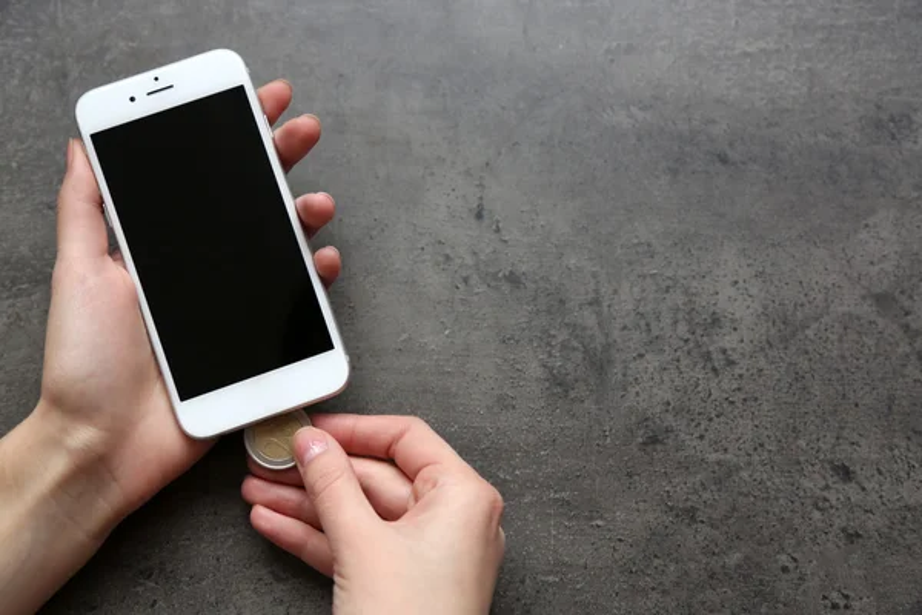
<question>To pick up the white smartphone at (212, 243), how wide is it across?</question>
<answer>Roughly 65 millimetres</answer>
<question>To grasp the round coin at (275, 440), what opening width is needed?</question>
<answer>Roughly 26 millimetres</answer>
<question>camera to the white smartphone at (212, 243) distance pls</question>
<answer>Roughly 443 millimetres</answer>
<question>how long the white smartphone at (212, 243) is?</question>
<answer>Roughly 134 millimetres</answer>
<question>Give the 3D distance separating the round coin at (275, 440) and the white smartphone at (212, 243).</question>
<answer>Roughly 77 millimetres</answer>
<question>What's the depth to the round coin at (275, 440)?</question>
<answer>Roughly 446 millimetres</answer>
